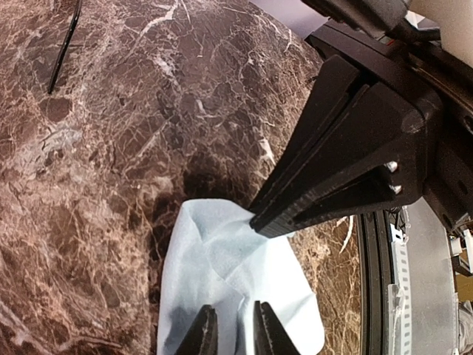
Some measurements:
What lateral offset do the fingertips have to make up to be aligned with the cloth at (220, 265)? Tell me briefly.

Maybe 0.007 m to the left.

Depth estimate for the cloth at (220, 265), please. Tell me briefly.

It's about 0.112 m away.

